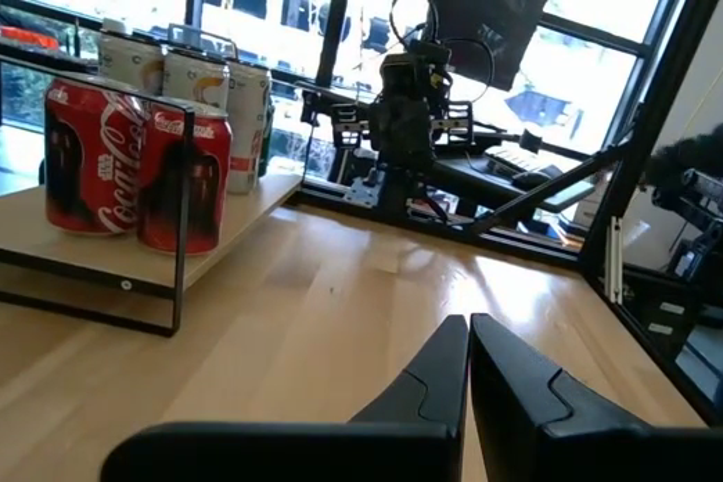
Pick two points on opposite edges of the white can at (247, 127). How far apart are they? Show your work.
Actual size ≈ 15.3 cm
Endpoints: (245, 193), (249, 64)
Size in pixels = √((249 − 245)² + (193 − 64)²) = 129 px
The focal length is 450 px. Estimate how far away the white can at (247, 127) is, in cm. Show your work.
Distance from the camera = focal length × actual size / size in pixels = 450 × 15.3 / 129 = 53.4 cm
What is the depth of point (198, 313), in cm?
39.0
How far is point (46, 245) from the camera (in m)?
0.344
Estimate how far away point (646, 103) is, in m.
0.700
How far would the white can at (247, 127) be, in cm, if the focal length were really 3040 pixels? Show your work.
Distance from the camera = focal length × actual size / size in pixels = 3040 × 15.3 / 129 = 360.6 cm
